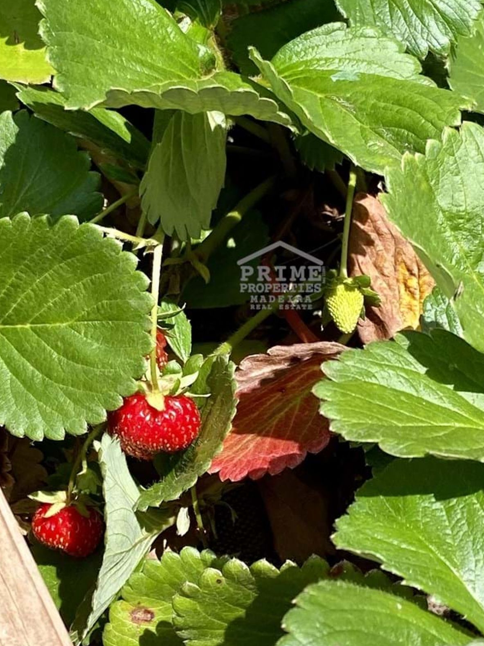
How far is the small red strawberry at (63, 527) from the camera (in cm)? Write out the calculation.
Edges: (31, 530), (103, 530)
Actual span ≈ 2.2 cm
Span in the image = 103 - 31 = 72 px
Focal length ≈ 1090 px
Distance = focal length · actual span / span in the image = 1090 · 2.2 / 72 = 33.3 cm
